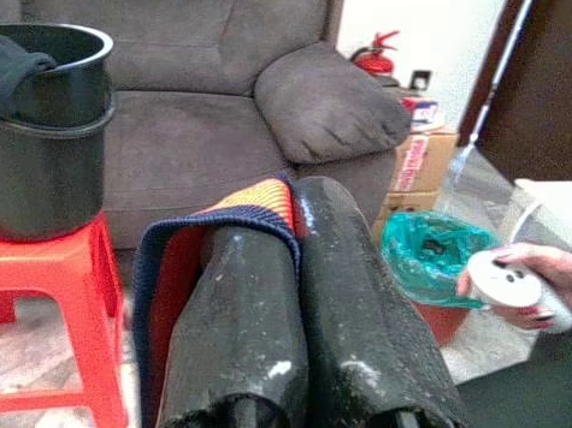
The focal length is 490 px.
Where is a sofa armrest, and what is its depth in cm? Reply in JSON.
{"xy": [326, 112], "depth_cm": 105.4}
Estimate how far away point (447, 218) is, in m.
1.242
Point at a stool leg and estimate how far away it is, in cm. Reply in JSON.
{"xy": [82, 311], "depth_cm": 81.5}
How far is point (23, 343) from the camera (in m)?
1.174
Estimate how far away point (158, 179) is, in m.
1.042
